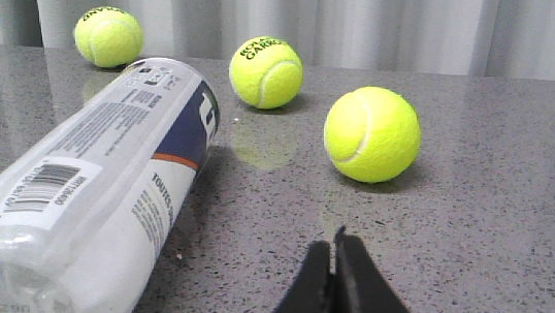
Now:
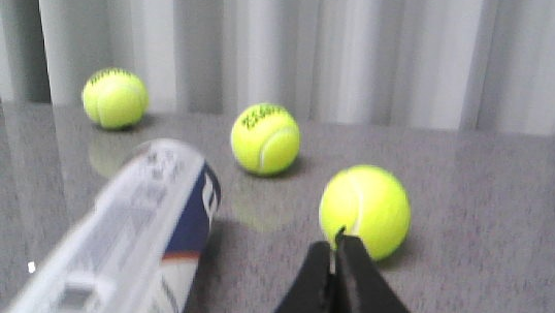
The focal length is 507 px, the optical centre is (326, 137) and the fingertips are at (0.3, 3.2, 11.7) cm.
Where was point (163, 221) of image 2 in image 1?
[156, 121]
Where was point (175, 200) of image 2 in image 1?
[170, 105]
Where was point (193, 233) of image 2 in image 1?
[189, 140]
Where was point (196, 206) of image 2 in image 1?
[193, 115]
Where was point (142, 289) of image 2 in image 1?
[131, 176]
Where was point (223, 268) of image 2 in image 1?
[221, 186]
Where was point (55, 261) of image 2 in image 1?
[36, 148]
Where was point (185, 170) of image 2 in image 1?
[181, 82]
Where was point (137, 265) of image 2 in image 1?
[126, 154]
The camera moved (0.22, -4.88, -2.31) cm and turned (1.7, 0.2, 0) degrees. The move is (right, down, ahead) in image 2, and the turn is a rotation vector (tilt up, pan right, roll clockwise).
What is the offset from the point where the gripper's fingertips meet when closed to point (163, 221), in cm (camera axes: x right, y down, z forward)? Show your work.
In image 1: (156, 121)
Lens distortion: small
With the camera's turn undone = (156, 121) rotated by (-1.7, -0.2, 0) degrees = (154, 136)
Parallax in y = 136 - 221 = -85 px
Pixels from centre = 136 - 137 = -1 px
Depth = (focal length * move down - pixels from centre * move ahead) / parallax = (507 * (-4.88) - (-1) * (-2.31)) / (-85) = (-2474.16 - 2.31) / (-85) = -2476.47 / (-85) = 29.1 cm
Right of the camera = (x - centre x) * depth / focal length = (163 - 326) * 29.1 / 507 = -9.4 cm
Down from the camera = (y - centre y) * depth / focal length = (221 - 137) * 29.1 / 507 = 4.8 cm
From the fingertips = (right, down, depth) - fingertips = (-9.4, 4.8, 29.1) - (0.3, 3.2, 11.7) = (-9.7, 1.6, 17.4) cm
Would closing now pinch that exact spot? no
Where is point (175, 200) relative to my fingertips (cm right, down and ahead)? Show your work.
In image 1: (170, 105)
Lens distortion: small
With the camera's turn undone = (170, 105) rotated by (-1.7, -0.2, 0) degrees = (168, 120)
Parallax in y = 120 - 200 = -80 px
Pixels from centre = 120 - 137 = -17 px
Depth = (focal length * move down - pixels from centre * move ahead) / parallax = (507 * (-4.88) - (-17) * (-2.31)) / (-80) = (-2474.16 - 39.27) / (-80) = -2513.43 / (-80) = 31.4 cm
Right of the camera = (x - centre x) * depth / focal length = (175 - 326) * 31.4 / 507 = -9.4 cm
Down from the camera = (y - centre y) * depth / focal length = (200 - 137) * 31.4 / 507 = 3.9 cm
From the fingertips = (right, down, depth) - fingertips = (-9.4, 3.9, 31.4) - (0.3, 3.2, 11.7) = (-9.7, 0.7, 19.7) cm
Would closing now pinch that exact spot? no
